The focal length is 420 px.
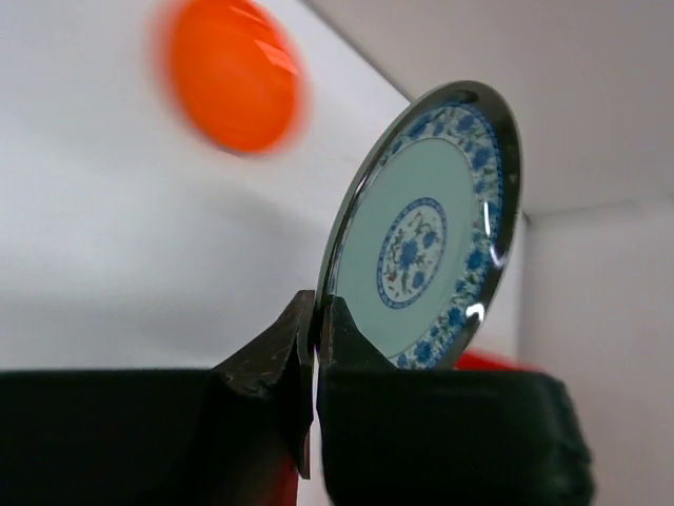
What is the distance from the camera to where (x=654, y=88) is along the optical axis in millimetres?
509

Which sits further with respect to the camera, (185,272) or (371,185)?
(185,272)

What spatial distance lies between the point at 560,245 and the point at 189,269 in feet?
2.58

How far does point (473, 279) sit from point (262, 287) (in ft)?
0.75

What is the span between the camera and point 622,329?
743mm

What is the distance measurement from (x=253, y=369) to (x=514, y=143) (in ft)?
0.58

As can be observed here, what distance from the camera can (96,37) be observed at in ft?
1.02

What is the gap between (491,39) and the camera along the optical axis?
18.91 inches

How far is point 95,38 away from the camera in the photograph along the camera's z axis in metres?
0.31

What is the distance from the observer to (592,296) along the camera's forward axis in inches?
31.23

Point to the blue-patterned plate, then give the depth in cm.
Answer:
(421,237), 19.7 cm

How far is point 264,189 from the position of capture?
411 millimetres

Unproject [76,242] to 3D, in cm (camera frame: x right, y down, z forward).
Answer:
(-18.5, -1.0, 29.1)

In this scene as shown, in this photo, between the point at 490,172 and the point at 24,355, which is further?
the point at 24,355

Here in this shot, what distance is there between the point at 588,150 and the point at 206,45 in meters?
0.59

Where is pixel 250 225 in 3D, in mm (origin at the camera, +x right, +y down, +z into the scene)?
(-83, -30, 396)

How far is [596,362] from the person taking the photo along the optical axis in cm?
75.7

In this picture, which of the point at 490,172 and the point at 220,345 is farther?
the point at 220,345
